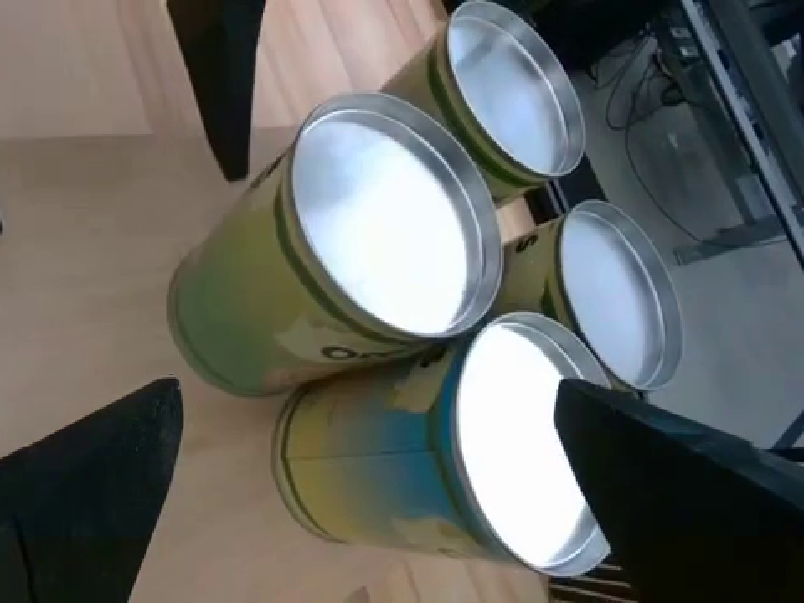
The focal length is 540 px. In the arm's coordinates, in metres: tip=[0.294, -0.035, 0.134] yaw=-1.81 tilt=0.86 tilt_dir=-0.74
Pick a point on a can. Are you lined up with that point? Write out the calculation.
Can: pixel (342, 270)
Where the gripper would land if lowered straight down: (213, 446)
Error right in the image ≈ -0.002 m
Error up in the image ≈ 0.032 m
Image right, in the arm's axes = (cos(yaw), sin(yaw)) = (cos(-1.81), sin(-1.81)) = (-0.237, -0.972)
Image up, in the arm's axes = (-sin(yaw), cos(yaw)) = (0.972, -0.237)
Move = error right × image right + error up × image up = -0.002 × (-0.237, -0.972) + 0.032 × (0.972, -0.237) = (0.032, -0.006) m
New position = tip + move = (0.294, -0.035) + (0.032, -0.006) = (0.326, -0.041) m
Length of the move = √(0.032² + (-0.006)²) = 0.033 m
Lined up (within 0.02 m)? 0.033 ≥ 0.02, so no
